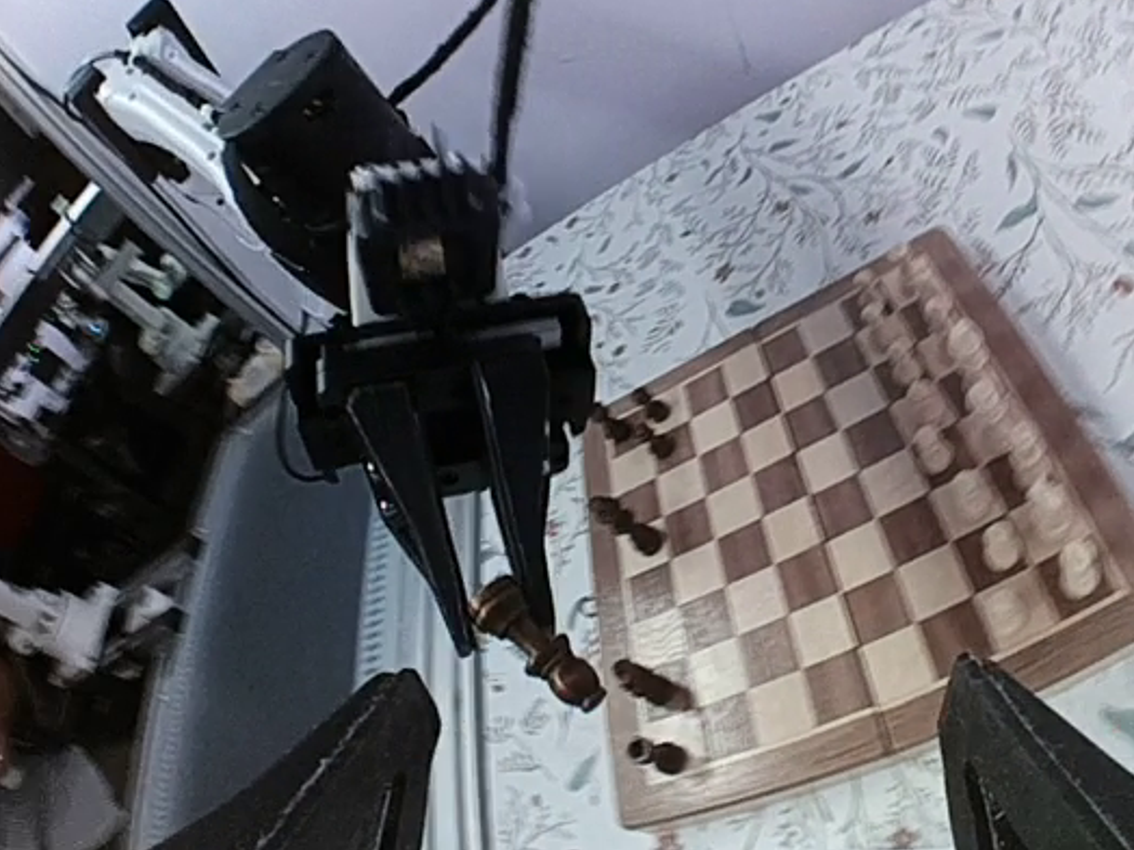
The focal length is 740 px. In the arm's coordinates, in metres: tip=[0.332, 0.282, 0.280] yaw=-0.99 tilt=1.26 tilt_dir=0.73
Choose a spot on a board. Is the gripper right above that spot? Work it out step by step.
Board: pixel (812, 598)
Where the gripper would land: (933, 833)
Offset right in the picture ≈ -0.038 m
Offset up in the picture ≈ 0.123 m
Picture right, in the arm's axes = (cos(yaw), sin(yaw)) = (cos(-0.99), sin(-0.99)) = (0.549, -0.836)
Picture up, in the arm's axes = (-sin(yaw), cos(yaw)) = (0.836, 0.549)
Move = offset right × picture right + offset up × picture up = -0.038 × (0.549, -0.836) + 0.123 × (0.836, 0.549) = (0.082, 0.099) m
Goal = tip + move = (0.332, 0.282) + (0.082, 0.099) = (0.414, 0.381) m
Distance to move = √(0.082² + 0.099²) = 0.129 m
Lined up (within 0.02 m)? 0.129 ≥ 0.02, so no
